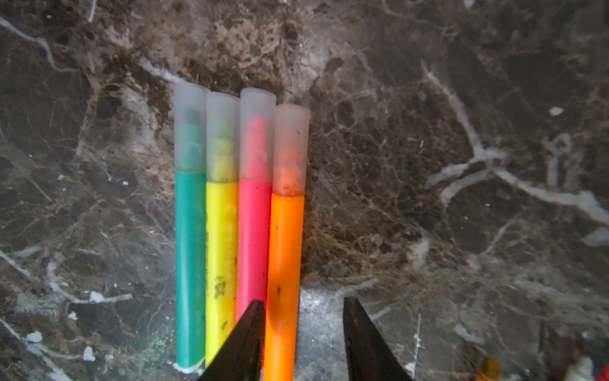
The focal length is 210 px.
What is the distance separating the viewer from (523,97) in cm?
8.8

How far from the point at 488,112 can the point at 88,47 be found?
7.48 inches

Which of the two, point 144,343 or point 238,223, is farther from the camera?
point 144,343

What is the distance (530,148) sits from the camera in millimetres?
91

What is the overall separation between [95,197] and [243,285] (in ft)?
0.32

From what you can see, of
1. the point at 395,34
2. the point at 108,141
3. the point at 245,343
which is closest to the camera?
the point at 245,343

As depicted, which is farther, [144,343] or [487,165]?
[144,343]

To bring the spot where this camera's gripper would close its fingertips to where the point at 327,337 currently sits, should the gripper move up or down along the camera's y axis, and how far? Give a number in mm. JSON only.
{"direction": "down", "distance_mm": 23}

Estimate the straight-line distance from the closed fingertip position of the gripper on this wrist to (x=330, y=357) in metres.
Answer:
0.04

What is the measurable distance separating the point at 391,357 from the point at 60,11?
19.9 cm

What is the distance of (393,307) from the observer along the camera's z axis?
0.351 ft

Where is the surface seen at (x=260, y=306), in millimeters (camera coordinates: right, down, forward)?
(-18, 46, 90)

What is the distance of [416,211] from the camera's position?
0.10 meters

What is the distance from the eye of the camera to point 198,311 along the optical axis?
10.6 cm

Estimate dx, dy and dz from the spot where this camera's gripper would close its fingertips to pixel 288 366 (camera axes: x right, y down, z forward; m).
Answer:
(-0.008, 0.032, 0.011)

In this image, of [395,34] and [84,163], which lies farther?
[84,163]

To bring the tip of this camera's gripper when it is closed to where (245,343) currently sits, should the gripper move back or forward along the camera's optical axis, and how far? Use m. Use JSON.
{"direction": "back", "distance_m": 0.026}

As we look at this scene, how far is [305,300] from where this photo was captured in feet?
0.37

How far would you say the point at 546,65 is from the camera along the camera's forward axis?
0.282 feet

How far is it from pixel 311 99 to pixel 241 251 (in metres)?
0.07

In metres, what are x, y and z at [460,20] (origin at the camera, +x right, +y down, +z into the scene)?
(0.064, -0.064, 0.087)

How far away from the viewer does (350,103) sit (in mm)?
96

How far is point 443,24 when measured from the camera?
0.09 meters

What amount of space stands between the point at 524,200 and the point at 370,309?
3.28 inches

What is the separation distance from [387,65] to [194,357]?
0.524 feet

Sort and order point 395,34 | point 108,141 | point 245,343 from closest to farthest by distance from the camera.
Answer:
point 245,343 < point 395,34 < point 108,141

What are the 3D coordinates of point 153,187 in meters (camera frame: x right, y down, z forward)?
(-0.079, -0.001, 0.113)
